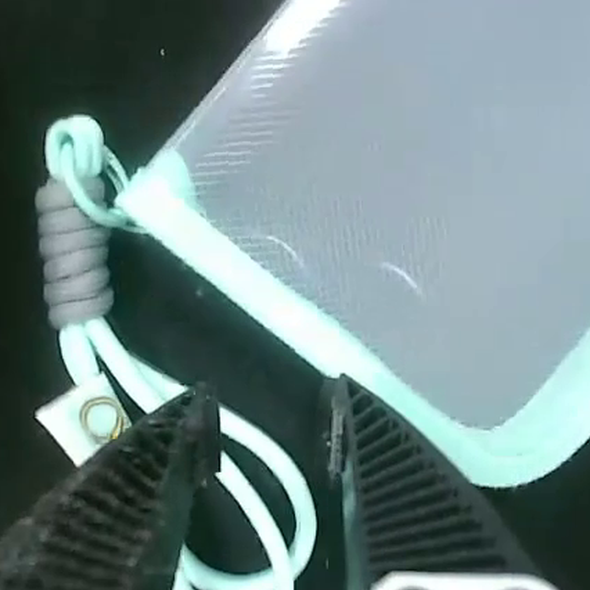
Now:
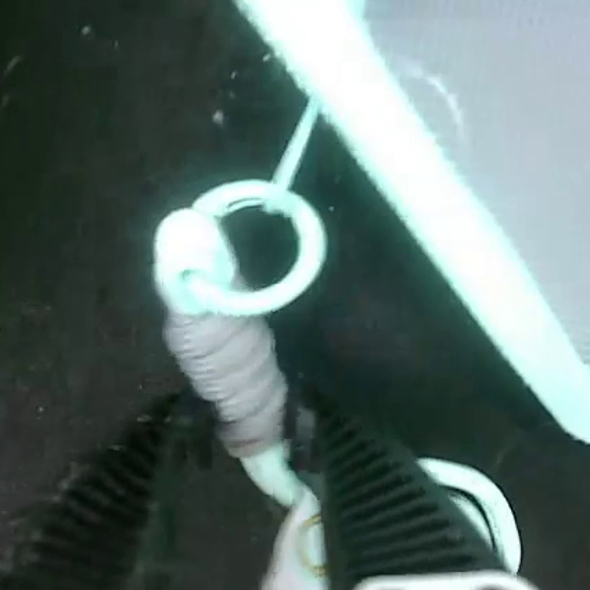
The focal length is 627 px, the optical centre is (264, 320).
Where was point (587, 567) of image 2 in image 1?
out of view
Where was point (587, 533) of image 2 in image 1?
out of view
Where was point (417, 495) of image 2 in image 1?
on the gripper
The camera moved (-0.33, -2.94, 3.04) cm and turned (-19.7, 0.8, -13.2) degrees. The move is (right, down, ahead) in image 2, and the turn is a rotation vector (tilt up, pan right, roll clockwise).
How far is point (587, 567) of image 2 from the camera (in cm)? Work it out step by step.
Match in image 1: out of view, so can't triangulate
Depth by eye: about 16.8 cm
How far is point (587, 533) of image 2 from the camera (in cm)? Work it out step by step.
Match in image 1: out of view, so can't triangulate
Depth by eye: about 16.3 cm
